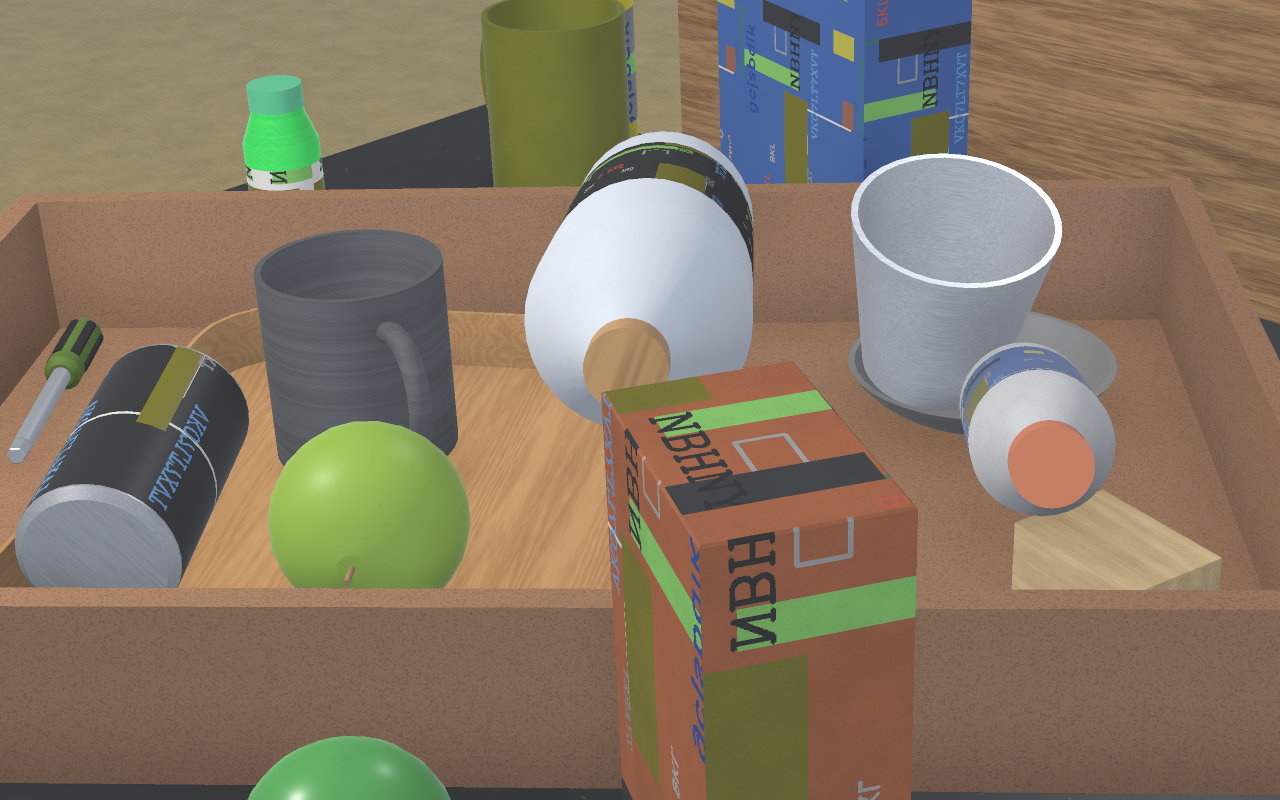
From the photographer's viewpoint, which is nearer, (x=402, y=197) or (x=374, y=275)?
(x=374, y=275)

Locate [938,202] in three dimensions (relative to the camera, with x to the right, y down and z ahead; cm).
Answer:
(13.5, -8.9, 92.2)

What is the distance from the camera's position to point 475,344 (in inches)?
39.91

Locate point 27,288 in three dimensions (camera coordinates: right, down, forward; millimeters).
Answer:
(-313, -57, 1043)

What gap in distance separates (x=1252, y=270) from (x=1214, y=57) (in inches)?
5.24

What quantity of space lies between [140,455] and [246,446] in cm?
14.4

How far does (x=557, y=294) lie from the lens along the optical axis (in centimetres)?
76.1

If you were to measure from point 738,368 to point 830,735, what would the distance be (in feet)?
0.797

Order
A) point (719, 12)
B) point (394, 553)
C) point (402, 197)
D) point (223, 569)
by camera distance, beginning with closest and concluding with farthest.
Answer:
point (394, 553), point (223, 569), point (402, 197), point (719, 12)

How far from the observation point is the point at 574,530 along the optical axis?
869 mm

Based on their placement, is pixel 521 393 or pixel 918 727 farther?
pixel 521 393

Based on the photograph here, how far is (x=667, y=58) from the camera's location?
11.669 feet

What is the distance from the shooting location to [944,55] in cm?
105.0

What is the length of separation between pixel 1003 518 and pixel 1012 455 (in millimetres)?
145

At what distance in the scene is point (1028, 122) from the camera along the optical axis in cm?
133.5

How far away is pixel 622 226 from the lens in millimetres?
766

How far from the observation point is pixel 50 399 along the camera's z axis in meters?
0.981
